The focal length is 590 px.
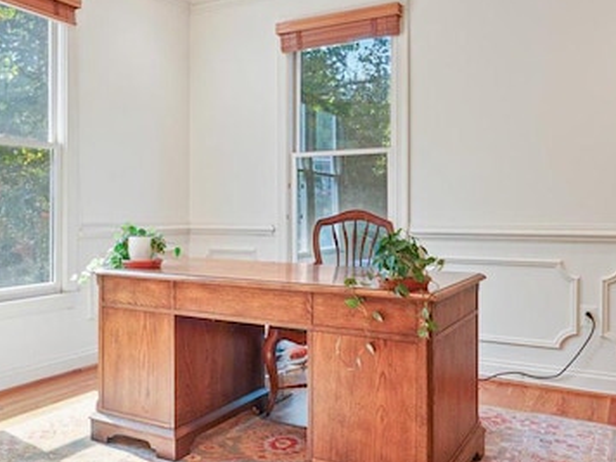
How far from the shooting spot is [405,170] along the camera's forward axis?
12.8 feet

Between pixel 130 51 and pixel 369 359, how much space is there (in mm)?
3040

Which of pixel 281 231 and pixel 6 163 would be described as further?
pixel 281 231

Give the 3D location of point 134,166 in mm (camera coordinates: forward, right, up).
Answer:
(4132, -1246, 459)

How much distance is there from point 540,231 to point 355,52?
170 centimetres

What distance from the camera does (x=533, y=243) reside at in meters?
3.58

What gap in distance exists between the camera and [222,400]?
2.75 m

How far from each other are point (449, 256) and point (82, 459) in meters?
2.43

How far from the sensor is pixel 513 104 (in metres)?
3.61

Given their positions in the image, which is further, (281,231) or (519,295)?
(281,231)

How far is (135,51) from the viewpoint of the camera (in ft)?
13.5

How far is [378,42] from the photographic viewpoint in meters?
4.02

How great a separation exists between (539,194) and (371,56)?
56.1 inches

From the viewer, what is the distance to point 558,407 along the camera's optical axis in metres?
3.22

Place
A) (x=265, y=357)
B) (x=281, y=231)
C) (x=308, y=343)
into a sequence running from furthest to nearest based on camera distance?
(x=281, y=231)
(x=265, y=357)
(x=308, y=343)

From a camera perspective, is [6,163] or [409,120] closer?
[6,163]

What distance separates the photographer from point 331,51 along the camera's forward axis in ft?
13.8

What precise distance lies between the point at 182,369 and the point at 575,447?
1698 mm

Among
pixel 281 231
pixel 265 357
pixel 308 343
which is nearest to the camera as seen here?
pixel 308 343

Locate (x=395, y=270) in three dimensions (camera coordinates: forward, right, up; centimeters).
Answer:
(196, 28, -13)

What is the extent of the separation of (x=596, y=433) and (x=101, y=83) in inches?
135

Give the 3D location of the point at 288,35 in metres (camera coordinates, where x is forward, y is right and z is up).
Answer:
(4.21, -0.15, 1.41)

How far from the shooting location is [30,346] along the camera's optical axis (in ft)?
11.2
